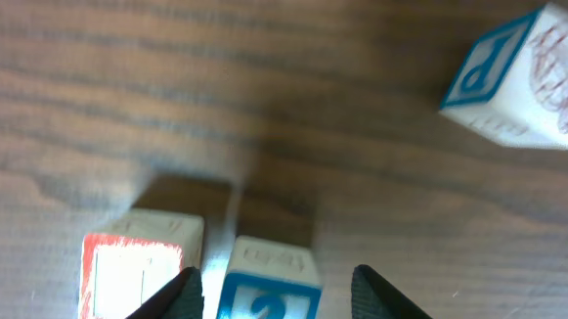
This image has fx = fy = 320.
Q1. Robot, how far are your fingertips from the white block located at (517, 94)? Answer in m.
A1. 0.090 m

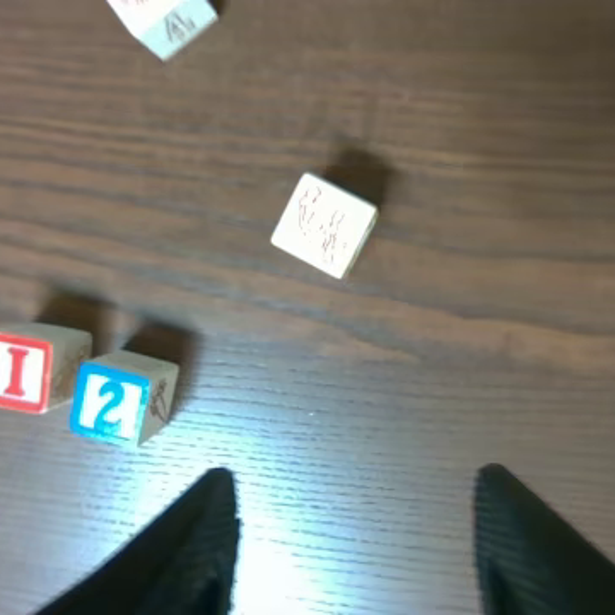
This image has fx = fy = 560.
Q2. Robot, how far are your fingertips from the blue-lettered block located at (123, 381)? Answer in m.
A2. 0.150 m

